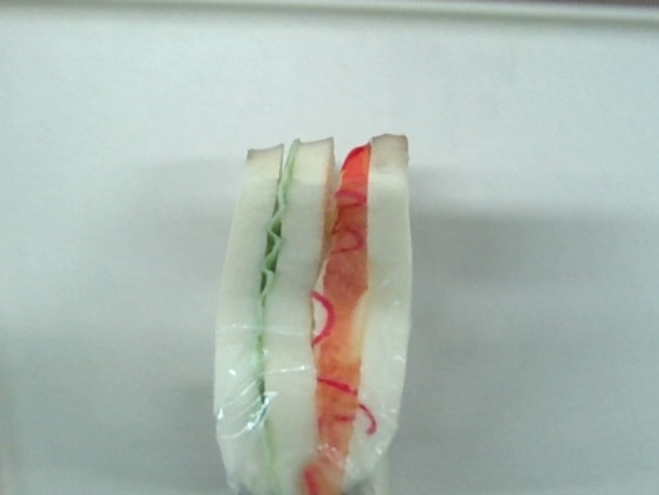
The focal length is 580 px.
Query: Need to know the nearer one: the sandwich near (x=315, y=370) or the point at (x=591, y=308).
(a) the sandwich near (x=315, y=370)
(b) the point at (x=591, y=308)
Result: a
Query: Depth estimate for the point at (x=258, y=385), please.
(a) 0.063 m
(b) 0.117 m
Result: b
Query: What's the distance to the point at (x=385, y=0) from the camera position?
(a) 0.092 m
(b) 0.143 m
(c) 0.223 m
(d) 0.348 m
Result: c
Query: Tell me the distance between the camera and the point at (x=533, y=254).
(a) 0.447 m
(b) 0.245 m
Result: b
Query: Checking: how far is the sandwich near (x=315, y=370) from the point at (x=258, y=385) in meters?
Result: 0.012 m
Query: does the point at (x=223, y=339) exceed 0.08 m in distance from the camera
(a) No
(b) Yes
Result: b
